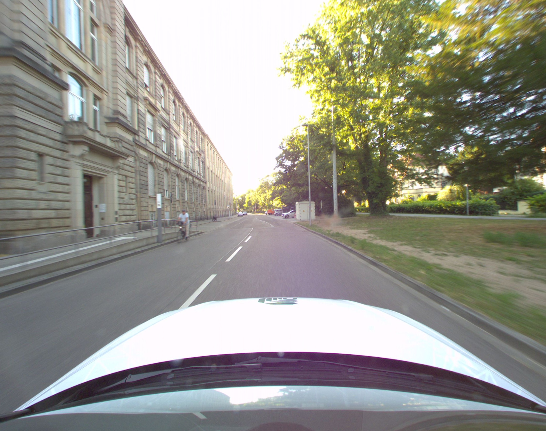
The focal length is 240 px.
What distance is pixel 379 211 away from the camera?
2195 centimetres

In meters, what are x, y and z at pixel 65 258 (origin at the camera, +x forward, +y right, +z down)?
(7.34, -6.30, 1.27)

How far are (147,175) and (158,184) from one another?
237 cm

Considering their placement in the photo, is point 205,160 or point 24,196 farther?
point 205,160

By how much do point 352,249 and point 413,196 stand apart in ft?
183

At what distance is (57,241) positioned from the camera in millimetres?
9512

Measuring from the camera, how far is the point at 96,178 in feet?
41.8

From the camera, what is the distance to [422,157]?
11.7m

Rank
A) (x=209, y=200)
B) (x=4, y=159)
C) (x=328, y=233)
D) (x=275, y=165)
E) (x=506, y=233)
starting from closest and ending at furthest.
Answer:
(x=4, y=159) < (x=506, y=233) < (x=328, y=233) < (x=275, y=165) < (x=209, y=200)

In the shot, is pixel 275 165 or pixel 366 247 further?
pixel 275 165

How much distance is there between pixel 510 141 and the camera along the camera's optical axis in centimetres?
803

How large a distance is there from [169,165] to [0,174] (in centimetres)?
1750

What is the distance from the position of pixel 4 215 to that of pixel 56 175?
2.24 meters

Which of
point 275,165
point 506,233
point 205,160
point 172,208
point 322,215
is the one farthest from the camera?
point 205,160

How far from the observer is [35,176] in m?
8.56

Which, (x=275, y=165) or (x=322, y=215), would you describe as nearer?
(x=275, y=165)

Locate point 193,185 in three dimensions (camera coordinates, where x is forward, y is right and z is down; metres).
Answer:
(35.49, -11.92, -4.44)

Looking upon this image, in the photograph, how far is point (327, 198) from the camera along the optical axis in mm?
37522

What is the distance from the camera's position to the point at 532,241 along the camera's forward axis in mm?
6844

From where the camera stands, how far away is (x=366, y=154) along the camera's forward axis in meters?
21.2

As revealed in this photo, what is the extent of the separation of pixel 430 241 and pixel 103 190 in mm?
15434

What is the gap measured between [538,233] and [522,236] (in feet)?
7.32

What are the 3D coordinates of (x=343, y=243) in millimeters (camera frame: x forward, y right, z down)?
(9289, 2744, 1075)
